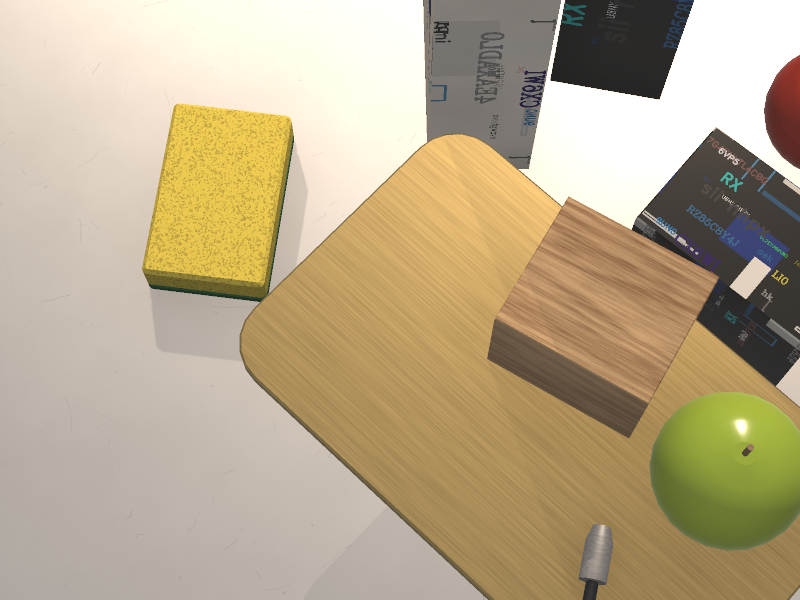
* **Euclidean distance the sponge near [219, 202] to the plug near [596, 560] (mm):** 267
* **Euclidean distance the point at [206, 99] to the block near [598, 316] (mm):** 285
* **Euclidean distance the point at [779, 166] to the point at [630, 446] (mm):** 211
* **Euclidean distance the point at [700, 469] to the point at [349, 334] (mm):** 171
* **Euclidean distance the point at [563, 501] to the point at [360, 168] (mm):** 228
* **depth of the plug near [596, 560] (mm):** 649
